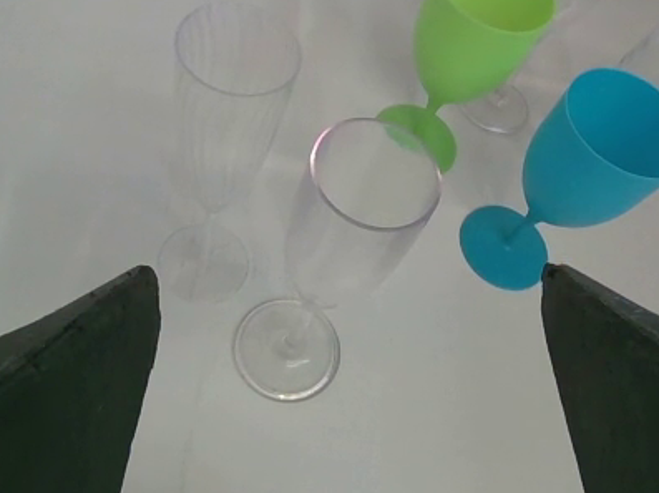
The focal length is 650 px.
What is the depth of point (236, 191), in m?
0.337
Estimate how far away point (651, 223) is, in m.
0.567
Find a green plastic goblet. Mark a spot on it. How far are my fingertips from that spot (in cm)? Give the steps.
Where the fingertips would meet: pixel (348, 282), depth ~ 14.9 cm
Green plastic goblet: pixel (488, 5), depth ~ 45.3 cm
Ahead = object depth - fingertip depth = 45.3 - 14.9 = 30.4 cm
Right of the fingertips ~ 9.4 cm
Down from the fingertips ~ -15.6 cm
Total distance = sqrt(ahead**2 + right**2 + down**2) = sqrt(30.4**2 + 9.4**2 + (-15.6)**2) = 35.4 cm
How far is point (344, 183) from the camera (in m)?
0.290
